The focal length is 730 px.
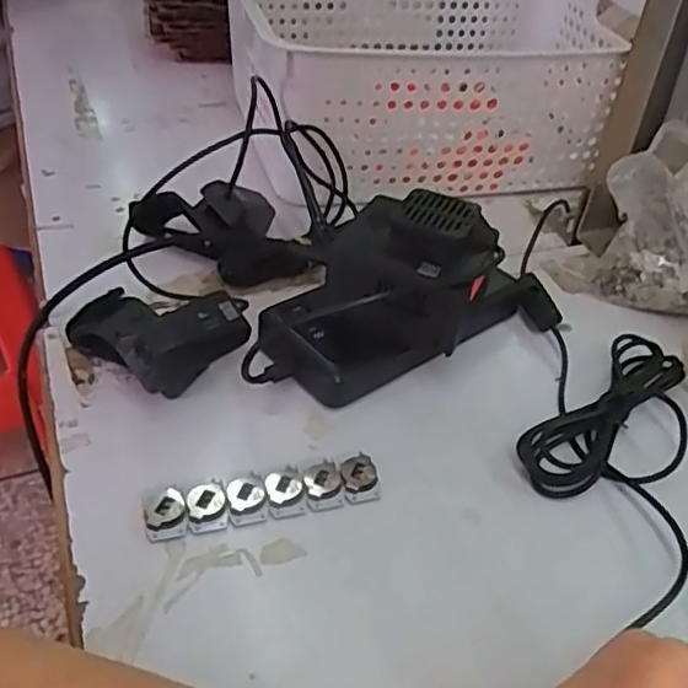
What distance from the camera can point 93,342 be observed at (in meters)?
0.387

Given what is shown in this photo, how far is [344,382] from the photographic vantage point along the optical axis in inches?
15.12

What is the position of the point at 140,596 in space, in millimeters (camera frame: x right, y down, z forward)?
(-82, 102, 296)

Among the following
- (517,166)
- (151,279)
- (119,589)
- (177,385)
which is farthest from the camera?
(517,166)

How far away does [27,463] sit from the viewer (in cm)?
138.4

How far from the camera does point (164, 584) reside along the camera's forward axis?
0.300 m

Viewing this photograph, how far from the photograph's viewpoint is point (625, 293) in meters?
0.473

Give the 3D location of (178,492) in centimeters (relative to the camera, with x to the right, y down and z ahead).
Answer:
(-7.4, 6.6, 32.8)

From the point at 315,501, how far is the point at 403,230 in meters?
0.147

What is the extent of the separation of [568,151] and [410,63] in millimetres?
170

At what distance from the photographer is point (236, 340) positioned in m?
0.397

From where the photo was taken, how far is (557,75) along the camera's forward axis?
522 millimetres

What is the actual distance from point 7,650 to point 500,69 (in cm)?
45.3

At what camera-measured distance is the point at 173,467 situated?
1.156 ft

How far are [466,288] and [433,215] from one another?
0.044 metres

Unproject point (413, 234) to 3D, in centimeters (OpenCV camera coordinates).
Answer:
(3.6, -5.7, 37.7)

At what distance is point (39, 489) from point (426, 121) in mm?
1090

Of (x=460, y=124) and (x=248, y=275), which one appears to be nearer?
(x=248, y=275)

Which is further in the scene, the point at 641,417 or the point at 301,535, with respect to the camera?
the point at 641,417

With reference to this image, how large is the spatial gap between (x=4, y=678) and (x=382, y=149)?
419 mm

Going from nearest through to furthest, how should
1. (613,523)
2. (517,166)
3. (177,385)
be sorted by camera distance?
(613,523) → (177,385) → (517,166)

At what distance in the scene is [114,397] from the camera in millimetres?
384
